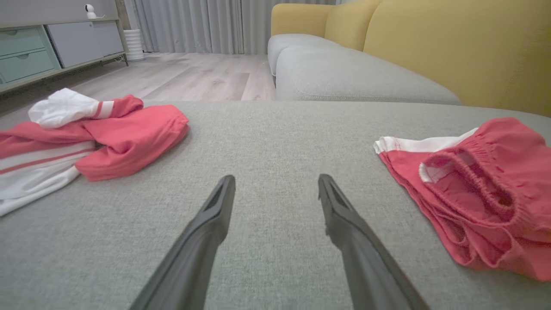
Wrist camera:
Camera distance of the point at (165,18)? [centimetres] 307.1 centimetres.
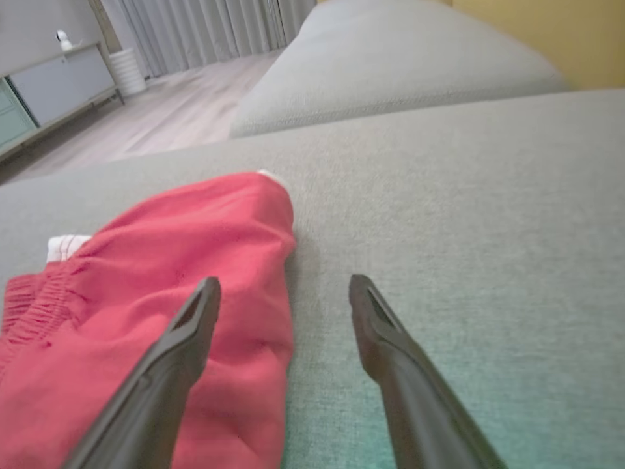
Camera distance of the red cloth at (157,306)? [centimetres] 12.0 centimetres.
